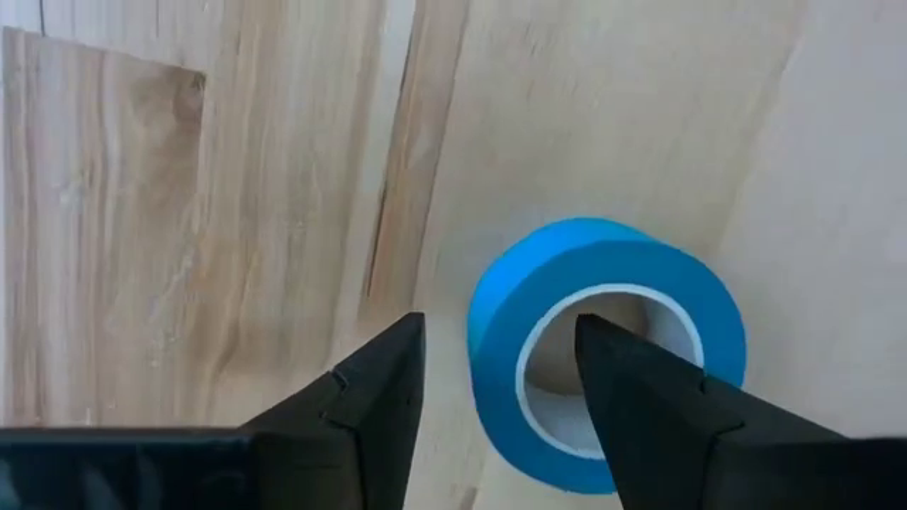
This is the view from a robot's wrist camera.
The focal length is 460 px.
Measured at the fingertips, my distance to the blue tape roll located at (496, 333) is 0.010 metres.
